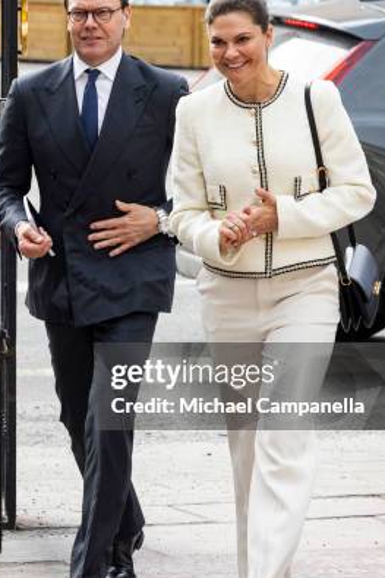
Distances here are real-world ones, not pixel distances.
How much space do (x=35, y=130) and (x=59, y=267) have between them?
0.40m

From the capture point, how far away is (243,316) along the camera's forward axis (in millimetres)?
9166

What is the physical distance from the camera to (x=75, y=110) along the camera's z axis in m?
9.65

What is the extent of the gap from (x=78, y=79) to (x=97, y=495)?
123 centimetres

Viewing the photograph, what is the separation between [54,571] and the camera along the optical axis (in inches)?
399

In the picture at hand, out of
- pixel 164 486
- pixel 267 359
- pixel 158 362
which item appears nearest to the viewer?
pixel 267 359

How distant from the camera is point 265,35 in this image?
9125 millimetres

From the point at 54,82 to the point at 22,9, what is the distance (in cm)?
109

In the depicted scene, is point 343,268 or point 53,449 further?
point 53,449

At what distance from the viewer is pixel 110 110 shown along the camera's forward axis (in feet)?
31.5

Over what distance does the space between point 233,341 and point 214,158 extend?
508 millimetres

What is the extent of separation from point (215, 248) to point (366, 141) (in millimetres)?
6416

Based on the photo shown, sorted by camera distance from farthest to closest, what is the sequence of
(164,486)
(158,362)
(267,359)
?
(158,362) > (164,486) > (267,359)

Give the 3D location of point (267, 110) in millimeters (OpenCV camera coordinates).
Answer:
(205, -490, 9152)

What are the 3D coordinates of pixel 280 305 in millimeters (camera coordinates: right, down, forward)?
(240, 44, 9131)

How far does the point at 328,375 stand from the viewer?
639 inches

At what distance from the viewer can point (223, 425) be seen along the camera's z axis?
1450cm

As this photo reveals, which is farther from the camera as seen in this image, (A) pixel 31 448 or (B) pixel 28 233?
(A) pixel 31 448

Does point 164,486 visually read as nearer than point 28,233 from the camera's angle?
No

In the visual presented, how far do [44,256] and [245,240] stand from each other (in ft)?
3.09

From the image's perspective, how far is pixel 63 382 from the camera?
9.78 metres

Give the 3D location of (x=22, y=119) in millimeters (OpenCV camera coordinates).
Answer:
(-496, -496, 9741)

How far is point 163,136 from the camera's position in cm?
972
